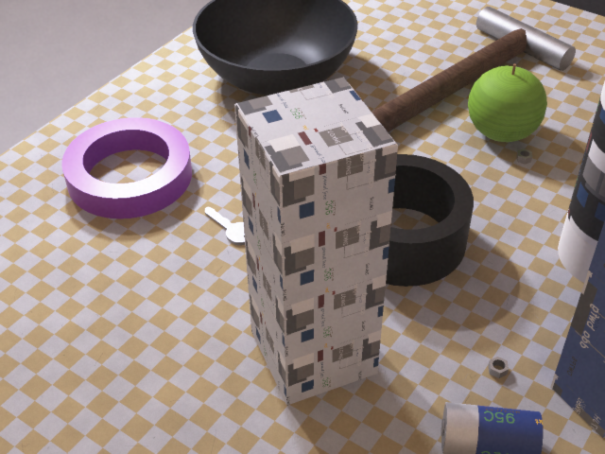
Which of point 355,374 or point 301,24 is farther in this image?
point 301,24

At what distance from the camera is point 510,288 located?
67.5 cm

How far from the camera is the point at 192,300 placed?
0.669 metres

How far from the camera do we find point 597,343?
0.543 meters

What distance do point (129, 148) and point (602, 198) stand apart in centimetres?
42.3

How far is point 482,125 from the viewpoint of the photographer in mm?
783

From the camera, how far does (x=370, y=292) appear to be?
550mm

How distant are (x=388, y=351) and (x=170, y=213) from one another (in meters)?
0.232

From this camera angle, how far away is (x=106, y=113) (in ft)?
2.773

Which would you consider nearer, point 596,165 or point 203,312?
point 596,165

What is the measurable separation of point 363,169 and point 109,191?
0.319 m

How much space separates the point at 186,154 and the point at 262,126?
287 mm

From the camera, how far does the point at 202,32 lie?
0.871 m

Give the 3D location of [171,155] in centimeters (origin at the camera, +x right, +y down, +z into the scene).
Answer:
(-11.6, -6.3, 75.9)

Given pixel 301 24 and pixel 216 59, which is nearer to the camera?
pixel 216 59

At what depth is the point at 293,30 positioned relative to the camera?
92.0 cm

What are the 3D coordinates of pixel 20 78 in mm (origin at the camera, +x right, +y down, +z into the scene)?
(-817, -431, 2488)

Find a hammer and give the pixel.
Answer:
[476,64]

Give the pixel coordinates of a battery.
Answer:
(490,430)
